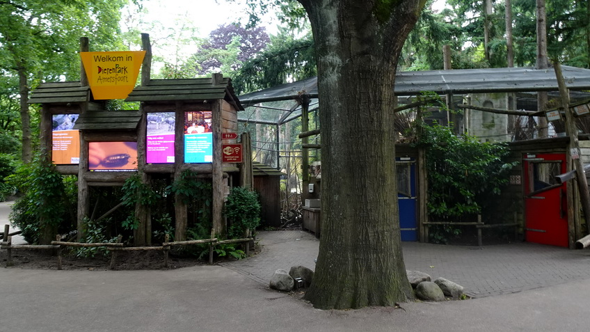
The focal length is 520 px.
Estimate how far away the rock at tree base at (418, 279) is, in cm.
780.1
